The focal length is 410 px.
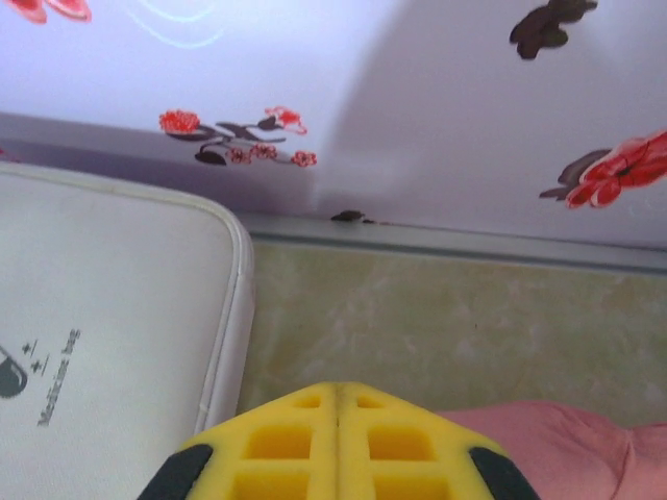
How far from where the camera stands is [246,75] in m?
0.25

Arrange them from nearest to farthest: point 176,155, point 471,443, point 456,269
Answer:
point 471,443
point 176,155
point 456,269

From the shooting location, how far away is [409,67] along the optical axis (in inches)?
9.32

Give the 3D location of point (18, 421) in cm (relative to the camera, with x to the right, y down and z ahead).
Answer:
(-17.0, 9.3, 21.9)

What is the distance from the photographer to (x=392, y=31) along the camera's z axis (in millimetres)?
216

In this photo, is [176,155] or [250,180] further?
[250,180]

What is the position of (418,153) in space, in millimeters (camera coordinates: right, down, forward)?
(64, -73, 311)

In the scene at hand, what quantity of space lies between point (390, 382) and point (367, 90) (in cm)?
23.2

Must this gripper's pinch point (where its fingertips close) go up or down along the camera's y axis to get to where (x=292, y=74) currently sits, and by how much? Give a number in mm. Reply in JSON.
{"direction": "up", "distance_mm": 135}

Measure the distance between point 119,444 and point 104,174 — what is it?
226 mm

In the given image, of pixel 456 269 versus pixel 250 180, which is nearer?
pixel 250 180

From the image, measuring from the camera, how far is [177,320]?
25.0 cm

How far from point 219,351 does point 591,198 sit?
13.22 inches

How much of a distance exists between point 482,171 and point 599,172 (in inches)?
3.72

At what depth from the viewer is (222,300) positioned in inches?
10.20

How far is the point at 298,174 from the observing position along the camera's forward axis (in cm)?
34.1

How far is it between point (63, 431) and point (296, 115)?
232 mm

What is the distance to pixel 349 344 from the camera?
0.35 m

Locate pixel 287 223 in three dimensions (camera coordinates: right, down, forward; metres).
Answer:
(-0.045, -0.025, 0.398)

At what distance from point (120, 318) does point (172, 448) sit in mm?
82

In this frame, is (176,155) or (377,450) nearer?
(377,450)

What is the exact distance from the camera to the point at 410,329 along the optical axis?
0.36 meters

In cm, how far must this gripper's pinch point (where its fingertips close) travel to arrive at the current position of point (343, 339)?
26.2

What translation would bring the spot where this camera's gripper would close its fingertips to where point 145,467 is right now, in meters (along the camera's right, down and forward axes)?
(-0.103, 0.088, 0.124)

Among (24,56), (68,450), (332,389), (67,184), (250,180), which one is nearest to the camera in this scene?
(332,389)

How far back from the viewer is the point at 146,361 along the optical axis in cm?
23.8

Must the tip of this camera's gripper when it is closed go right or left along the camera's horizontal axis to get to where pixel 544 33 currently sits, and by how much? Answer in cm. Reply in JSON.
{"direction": "right", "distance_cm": 11.0}
